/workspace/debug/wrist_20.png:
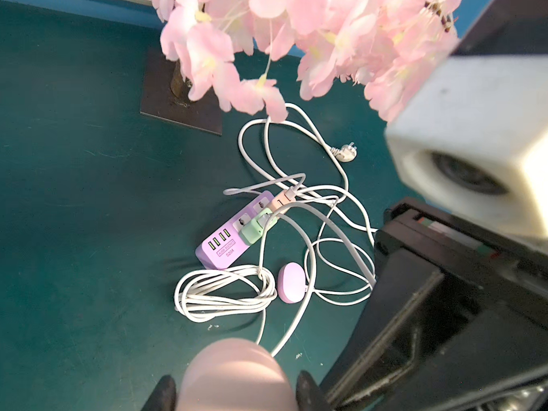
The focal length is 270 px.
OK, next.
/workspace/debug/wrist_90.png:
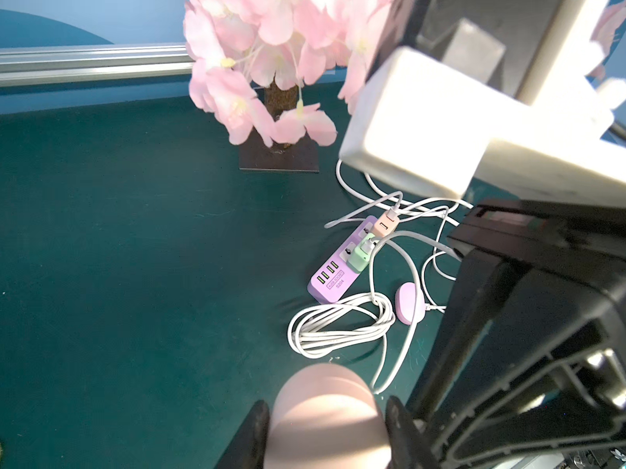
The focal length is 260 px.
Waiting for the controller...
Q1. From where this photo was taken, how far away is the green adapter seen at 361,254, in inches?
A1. 14.1 in.

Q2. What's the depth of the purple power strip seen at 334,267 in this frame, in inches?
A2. 15.0 in.

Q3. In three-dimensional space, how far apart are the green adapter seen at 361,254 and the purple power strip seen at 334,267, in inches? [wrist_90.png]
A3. 1.8 in.

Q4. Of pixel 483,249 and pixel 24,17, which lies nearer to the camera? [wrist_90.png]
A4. Pixel 483,249.

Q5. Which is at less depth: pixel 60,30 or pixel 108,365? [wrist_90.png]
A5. Pixel 108,365.

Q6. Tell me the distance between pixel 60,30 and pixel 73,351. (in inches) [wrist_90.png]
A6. 16.1 in.

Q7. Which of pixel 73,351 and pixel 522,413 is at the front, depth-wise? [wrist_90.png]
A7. Pixel 522,413.

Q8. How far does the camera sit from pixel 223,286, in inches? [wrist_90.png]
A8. 14.7 in.

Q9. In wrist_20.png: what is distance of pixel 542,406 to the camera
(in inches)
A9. 4.1 in.

